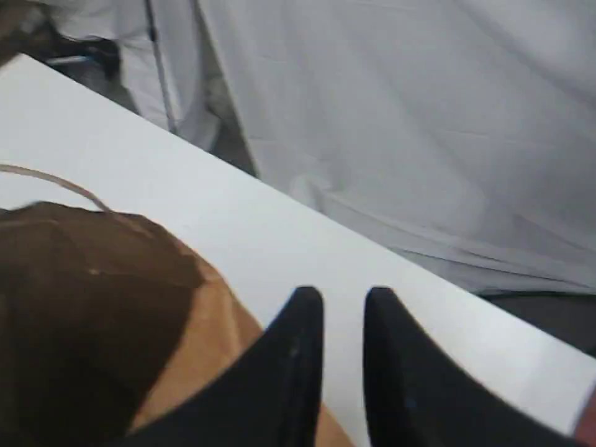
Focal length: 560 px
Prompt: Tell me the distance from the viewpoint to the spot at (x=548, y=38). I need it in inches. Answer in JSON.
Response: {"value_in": 38.5}

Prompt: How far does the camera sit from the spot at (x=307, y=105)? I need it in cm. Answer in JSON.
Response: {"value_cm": 161.3}

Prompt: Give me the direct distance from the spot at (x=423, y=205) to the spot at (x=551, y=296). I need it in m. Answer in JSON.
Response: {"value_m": 0.413}

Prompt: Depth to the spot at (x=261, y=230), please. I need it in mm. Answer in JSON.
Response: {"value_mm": 634}

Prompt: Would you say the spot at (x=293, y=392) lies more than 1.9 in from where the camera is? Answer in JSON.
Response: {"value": true}

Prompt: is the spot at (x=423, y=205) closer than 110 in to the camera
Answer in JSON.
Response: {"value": true}

